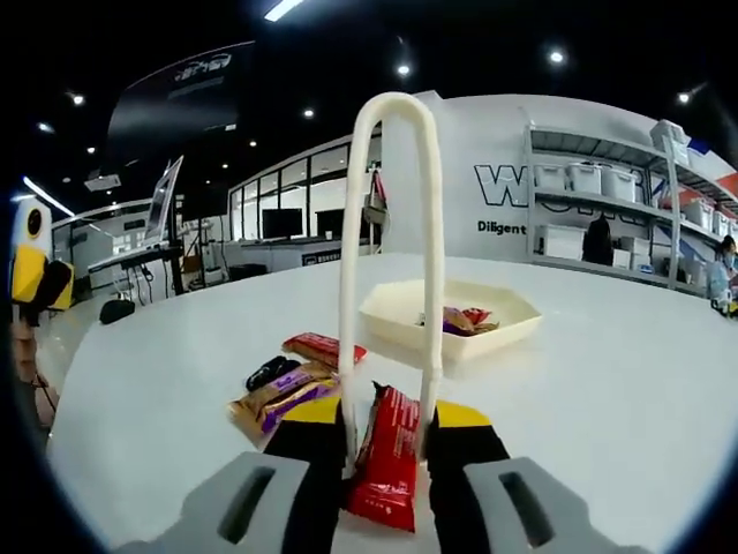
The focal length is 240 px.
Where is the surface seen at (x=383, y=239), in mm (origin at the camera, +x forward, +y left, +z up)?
(2760, -6, 587)

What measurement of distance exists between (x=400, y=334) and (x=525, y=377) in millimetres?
118

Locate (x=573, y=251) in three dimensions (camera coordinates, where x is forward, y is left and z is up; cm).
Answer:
(152.9, -156.8, 32.5)

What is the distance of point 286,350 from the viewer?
224 millimetres

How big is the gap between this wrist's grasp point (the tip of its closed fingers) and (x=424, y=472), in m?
0.049

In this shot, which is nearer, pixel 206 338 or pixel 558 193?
pixel 206 338

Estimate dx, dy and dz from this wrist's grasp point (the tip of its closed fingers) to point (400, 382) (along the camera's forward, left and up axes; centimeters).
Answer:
(5.1, -0.3, -1.6)

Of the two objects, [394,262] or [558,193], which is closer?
[394,262]

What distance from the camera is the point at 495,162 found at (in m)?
2.095

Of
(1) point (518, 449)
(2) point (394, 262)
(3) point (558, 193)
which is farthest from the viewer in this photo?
(3) point (558, 193)

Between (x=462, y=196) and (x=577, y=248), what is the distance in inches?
51.60

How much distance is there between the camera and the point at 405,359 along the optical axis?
212 mm

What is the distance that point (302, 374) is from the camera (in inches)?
6.07

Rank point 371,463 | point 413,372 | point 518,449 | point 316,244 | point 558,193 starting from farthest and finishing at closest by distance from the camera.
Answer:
point 316,244 > point 558,193 > point 413,372 > point 518,449 > point 371,463

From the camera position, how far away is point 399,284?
35.3 centimetres

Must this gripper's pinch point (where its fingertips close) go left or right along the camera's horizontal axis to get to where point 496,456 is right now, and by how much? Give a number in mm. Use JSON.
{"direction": "right", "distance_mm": 24}

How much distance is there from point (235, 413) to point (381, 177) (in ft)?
9.299

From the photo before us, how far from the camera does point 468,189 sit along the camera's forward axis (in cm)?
231.7

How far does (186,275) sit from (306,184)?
284.8 cm

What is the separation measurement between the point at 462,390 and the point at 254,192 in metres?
5.872

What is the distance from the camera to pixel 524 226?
2114 mm

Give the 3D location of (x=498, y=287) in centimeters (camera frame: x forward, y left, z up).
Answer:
(32.4, -16.7, 0.4)

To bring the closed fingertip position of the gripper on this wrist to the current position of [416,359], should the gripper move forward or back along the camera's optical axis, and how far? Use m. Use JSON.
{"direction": "forward", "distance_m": 0.083}

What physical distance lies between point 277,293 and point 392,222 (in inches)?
93.76

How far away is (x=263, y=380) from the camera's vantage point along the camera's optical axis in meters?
0.156

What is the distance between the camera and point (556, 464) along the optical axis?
8.1 cm
